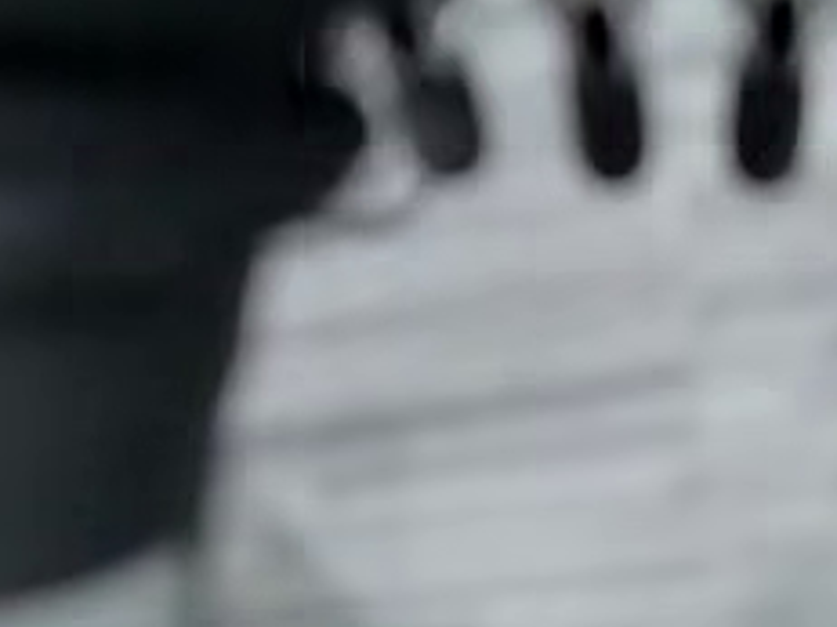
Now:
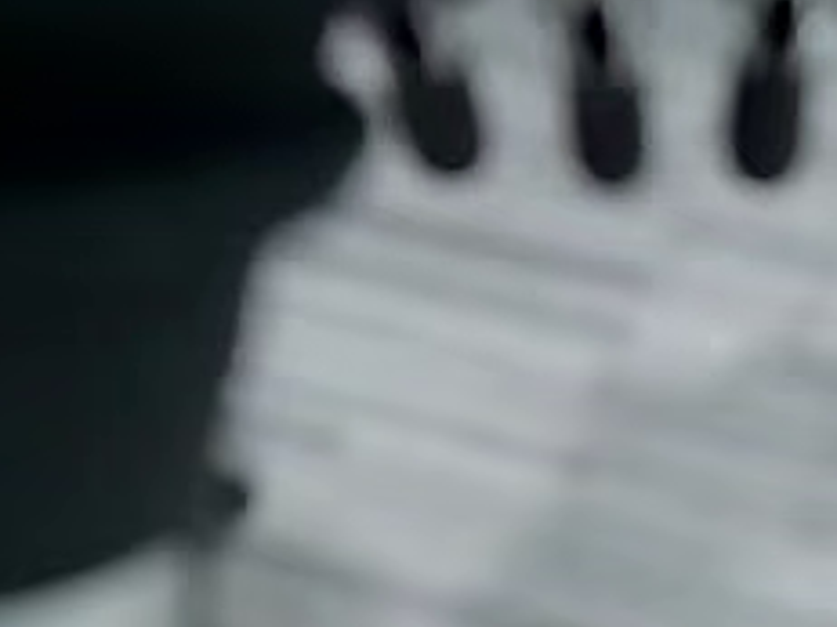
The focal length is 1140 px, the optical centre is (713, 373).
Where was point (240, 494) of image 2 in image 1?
out of view
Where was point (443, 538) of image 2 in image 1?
out of view
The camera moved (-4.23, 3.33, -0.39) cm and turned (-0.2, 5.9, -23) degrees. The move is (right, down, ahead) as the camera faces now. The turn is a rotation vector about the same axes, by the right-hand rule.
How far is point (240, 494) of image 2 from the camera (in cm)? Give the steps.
Match in image 1: out of view, so can't triangulate
Depth by eye ~ 65.2 cm
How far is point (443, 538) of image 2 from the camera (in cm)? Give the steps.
Match in image 1: out of view, so can't triangulate
Depth by eye ~ 64.7 cm
